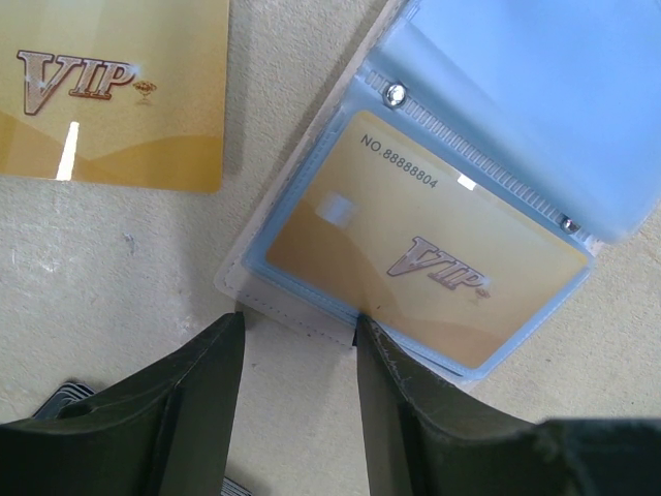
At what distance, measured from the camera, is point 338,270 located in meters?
0.139

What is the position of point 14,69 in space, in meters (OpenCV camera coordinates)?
(-0.079, -0.044, 0.108)

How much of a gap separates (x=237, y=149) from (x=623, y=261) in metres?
0.141

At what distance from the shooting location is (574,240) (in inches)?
5.52

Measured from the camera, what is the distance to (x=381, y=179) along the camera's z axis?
126mm

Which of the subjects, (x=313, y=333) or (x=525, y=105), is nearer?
(x=525, y=105)

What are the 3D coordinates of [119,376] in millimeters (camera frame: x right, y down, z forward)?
(-75, 46, 155)

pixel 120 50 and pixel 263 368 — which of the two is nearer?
pixel 120 50

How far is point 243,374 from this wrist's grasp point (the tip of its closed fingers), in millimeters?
32

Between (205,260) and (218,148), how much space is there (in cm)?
4.0

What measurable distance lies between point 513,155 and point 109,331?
0.140m

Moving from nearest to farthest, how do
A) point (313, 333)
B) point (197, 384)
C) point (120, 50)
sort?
point (197, 384) → point (120, 50) → point (313, 333)

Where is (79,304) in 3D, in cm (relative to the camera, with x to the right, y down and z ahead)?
(-8.3, 1.9, 14.4)

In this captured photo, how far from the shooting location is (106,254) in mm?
139

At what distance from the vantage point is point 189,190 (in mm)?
124

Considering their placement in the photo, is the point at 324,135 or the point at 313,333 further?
the point at 313,333

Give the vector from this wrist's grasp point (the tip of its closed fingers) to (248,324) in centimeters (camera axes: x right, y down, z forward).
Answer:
(-1.8, 0.1, 0.5)

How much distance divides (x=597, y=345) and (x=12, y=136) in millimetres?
208

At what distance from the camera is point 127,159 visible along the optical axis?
4.69 inches

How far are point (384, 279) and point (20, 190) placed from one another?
0.113 m

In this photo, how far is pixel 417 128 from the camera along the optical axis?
0.403ft

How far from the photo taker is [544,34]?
4.66 inches

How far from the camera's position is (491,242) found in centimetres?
13.6

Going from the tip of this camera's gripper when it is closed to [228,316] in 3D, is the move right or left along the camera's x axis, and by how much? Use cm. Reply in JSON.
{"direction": "left", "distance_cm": 2.0}

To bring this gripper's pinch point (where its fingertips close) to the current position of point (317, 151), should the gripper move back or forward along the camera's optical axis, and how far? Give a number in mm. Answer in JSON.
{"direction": "back", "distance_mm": 23}

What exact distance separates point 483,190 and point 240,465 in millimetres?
140

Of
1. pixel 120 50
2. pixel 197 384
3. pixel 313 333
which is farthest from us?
pixel 313 333
